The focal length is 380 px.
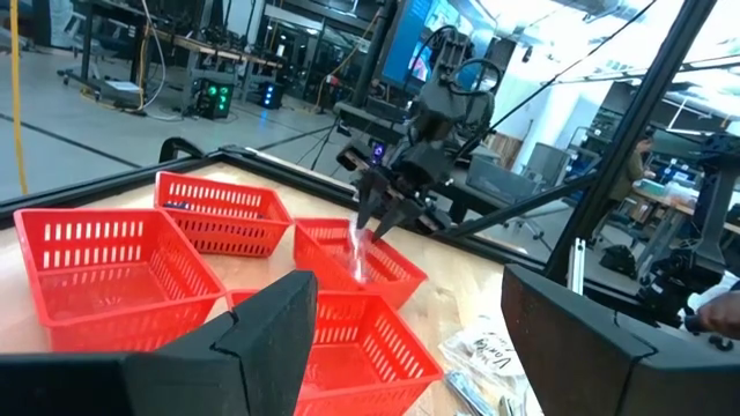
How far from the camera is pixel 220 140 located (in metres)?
3.382

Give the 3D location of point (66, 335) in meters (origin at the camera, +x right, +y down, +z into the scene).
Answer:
(-0.186, 0.075, 0.225)

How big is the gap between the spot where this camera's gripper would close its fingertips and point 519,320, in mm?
32

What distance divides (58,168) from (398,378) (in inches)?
98.32

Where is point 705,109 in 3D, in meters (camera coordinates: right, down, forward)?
(3.454, -1.079, 3.848)

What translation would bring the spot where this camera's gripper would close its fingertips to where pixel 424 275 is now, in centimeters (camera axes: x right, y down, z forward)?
(5.2, 5.6, 33.8)

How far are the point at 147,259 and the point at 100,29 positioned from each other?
4358 millimetres

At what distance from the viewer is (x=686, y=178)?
379.3 centimetres

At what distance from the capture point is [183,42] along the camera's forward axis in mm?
3357

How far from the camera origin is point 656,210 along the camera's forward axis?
12.133 feet

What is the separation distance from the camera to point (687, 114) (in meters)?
3.934

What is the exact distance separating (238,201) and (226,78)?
3707 mm

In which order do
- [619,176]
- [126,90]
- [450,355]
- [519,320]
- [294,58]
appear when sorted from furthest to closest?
[294,58] > [126,90] > [619,176] > [450,355] > [519,320]

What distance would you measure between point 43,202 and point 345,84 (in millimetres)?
4327

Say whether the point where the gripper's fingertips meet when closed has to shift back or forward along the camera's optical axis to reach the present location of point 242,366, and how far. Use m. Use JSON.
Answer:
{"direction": "back", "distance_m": 0.050}

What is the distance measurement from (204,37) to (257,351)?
13.745 ft

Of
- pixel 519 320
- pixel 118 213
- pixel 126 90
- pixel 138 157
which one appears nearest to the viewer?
pixel 519 320

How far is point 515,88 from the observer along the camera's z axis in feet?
13.661

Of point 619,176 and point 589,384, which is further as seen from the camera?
point 619,176

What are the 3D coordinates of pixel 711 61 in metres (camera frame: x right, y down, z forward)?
(3.080, -1.377, 3.377)

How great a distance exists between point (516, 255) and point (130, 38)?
167.44 inches

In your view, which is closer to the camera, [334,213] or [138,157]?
[334,213]

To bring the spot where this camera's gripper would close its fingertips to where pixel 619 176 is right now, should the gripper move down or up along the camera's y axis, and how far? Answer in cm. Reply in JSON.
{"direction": "up", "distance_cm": 8.9}

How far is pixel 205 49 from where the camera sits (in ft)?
11.181

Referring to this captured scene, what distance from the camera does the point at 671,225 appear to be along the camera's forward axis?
3257 millimetres

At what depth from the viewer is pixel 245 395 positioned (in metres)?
0.060

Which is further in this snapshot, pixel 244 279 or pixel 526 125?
pixel 526 125
